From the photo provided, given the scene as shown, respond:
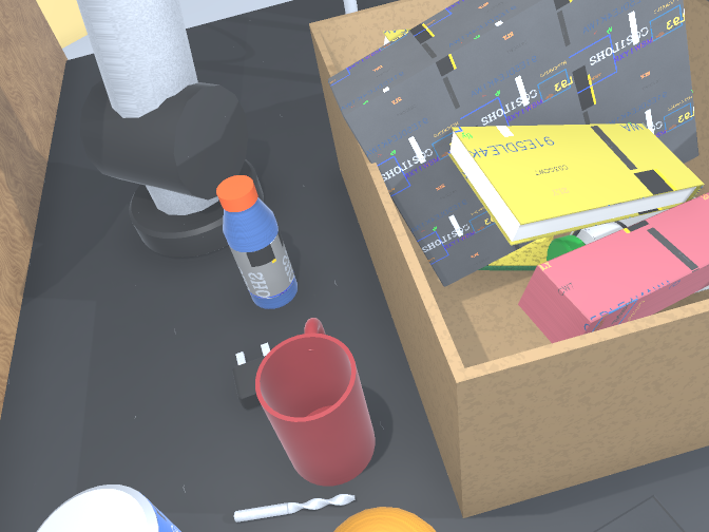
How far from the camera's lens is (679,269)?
0.348 metres

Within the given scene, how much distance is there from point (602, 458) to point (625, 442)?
1.9 cm

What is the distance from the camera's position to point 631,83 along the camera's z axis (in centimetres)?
39.4

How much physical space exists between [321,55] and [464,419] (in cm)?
34.2

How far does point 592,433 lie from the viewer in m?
0.346

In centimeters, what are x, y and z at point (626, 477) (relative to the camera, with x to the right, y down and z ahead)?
(18.2, 14.1, 39.8)

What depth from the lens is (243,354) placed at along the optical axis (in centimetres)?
50.0

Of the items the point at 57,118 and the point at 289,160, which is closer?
the point at 289,160

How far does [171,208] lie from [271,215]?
0.516 ft

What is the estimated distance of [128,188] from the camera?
708mm

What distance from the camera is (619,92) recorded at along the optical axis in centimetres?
39.6

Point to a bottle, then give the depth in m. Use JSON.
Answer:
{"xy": [256, 243], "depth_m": 0.485}

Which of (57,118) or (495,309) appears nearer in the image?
(495,309)

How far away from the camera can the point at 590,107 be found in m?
0.399

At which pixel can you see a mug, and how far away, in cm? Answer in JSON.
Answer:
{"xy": [309, 391], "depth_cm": 44.3}

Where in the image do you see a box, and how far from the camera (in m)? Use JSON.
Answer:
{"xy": [509, 87], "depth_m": 0.376}

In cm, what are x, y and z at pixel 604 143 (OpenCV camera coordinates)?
(16.6, -8.2, 39.6)

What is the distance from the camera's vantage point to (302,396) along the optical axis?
0.442 metres

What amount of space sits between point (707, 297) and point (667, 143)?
13.6cm

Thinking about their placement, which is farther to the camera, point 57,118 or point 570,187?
point 57,118
